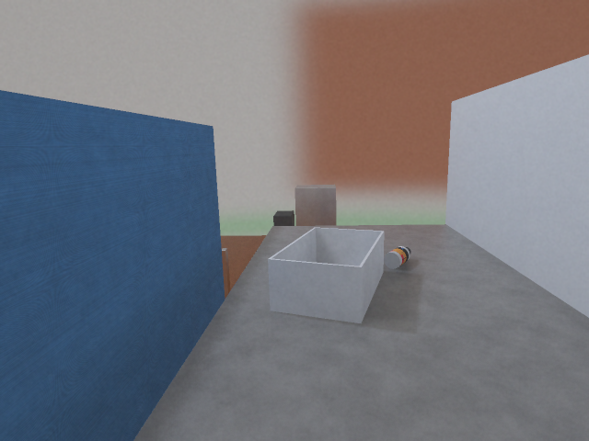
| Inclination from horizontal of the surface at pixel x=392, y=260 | 90 degrees |
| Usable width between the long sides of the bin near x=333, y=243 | 19.1 centimetres |
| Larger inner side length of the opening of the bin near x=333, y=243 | 31.8 centimetres |
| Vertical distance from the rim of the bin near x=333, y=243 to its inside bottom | 11.4 centimetres |
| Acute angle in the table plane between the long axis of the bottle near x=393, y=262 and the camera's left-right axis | 53 degrees |
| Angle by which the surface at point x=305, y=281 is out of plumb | 0 degrees |
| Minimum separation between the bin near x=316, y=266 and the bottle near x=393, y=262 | 3.9 centimetres |
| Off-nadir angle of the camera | 79 degrees |
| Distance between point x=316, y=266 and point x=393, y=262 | 39.1 centimetres |
